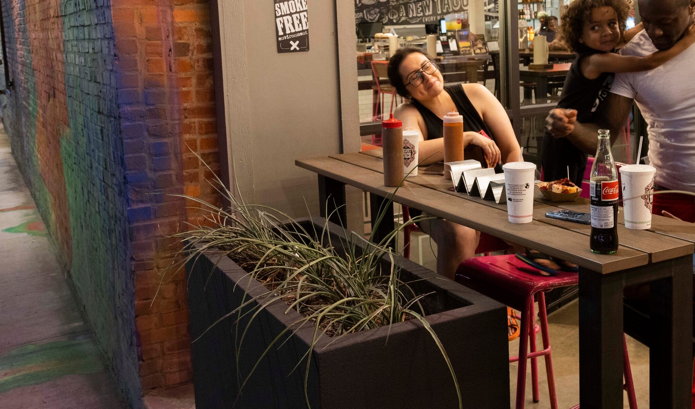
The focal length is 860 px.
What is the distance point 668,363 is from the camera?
7.36 ft

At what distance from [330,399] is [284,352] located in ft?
0.73

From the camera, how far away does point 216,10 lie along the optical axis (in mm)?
3608

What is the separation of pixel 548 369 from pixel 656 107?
1.15 m

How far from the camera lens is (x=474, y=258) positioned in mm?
3169

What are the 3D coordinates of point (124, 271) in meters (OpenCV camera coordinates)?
(-1.03, 0.31, 4.04)

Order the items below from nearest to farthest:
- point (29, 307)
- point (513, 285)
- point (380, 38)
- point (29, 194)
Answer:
point (513, 285) < point (380, 38) < point (29, 307) < point (29, 194)

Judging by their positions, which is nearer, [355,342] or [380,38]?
[355,342]

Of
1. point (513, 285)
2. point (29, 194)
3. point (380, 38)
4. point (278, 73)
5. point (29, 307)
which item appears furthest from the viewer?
point (29, 194)

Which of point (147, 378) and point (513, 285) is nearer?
point (513, 285)

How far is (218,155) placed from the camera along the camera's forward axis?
3.84 meters

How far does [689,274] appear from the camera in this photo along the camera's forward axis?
7.35 feet

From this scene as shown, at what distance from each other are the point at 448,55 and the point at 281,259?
2.83 meters

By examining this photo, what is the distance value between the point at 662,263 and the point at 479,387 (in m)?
0.58

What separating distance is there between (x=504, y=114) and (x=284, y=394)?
7.41 ft

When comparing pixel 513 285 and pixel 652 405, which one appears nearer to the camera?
pixel 652 405

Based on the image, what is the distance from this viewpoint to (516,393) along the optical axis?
2.94 m

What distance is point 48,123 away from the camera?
7134mm

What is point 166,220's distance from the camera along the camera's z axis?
383 centimetres

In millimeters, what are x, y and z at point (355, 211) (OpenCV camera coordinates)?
(40, 32, 3944)

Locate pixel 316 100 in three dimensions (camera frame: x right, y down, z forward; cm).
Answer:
(-14, -46, 385)

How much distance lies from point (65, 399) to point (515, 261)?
2708 millimetres

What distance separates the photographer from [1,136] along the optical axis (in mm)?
19255
